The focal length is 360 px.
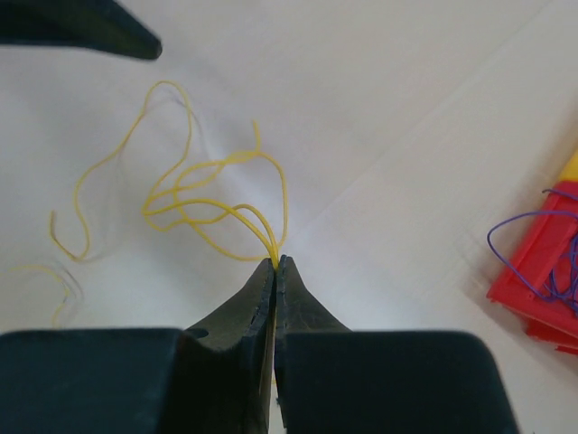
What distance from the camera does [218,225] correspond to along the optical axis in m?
0.31

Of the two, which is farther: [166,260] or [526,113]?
[526,113]

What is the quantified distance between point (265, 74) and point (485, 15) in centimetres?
23.1

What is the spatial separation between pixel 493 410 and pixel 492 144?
1.165ft

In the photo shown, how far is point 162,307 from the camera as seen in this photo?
29.8 cm

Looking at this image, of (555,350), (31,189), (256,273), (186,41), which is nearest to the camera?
(256,273)

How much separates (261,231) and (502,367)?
0.23 metres

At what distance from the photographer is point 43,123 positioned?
329 mm

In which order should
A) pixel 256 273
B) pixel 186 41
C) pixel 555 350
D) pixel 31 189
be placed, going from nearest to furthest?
1. pixel 256 273
2. pixel 555 350
3. pixel 31 189
4. pixel 186 41

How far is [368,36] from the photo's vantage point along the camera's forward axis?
350 millimetres

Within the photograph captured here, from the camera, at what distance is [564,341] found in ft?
0.80

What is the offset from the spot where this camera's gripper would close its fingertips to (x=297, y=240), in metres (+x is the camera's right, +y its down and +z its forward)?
(0.011, -0.001, 0.160)

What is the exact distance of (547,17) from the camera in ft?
1.17

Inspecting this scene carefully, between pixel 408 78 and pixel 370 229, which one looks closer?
pixel 370 229

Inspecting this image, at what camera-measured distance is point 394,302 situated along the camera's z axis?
299mm

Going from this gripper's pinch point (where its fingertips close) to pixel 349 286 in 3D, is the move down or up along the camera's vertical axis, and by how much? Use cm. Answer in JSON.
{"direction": "down", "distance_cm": 3.7}

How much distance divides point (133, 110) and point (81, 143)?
0.182 feet

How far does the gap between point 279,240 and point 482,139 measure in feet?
0.69

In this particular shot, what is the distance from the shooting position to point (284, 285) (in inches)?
4.28

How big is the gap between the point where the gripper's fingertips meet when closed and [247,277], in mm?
160

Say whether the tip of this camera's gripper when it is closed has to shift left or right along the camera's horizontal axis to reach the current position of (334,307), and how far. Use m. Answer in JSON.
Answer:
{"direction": "right", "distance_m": 0.042}

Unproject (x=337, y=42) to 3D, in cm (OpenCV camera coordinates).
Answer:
(4.6, -17.4, 34.9)

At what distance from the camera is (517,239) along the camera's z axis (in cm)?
31.1

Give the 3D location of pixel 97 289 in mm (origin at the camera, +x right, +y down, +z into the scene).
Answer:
(-163, 59, 300)

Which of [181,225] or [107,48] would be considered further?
[181,225]

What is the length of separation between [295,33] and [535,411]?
0.39 meters

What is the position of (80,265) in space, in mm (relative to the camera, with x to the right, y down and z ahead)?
(-180, 39, 304)
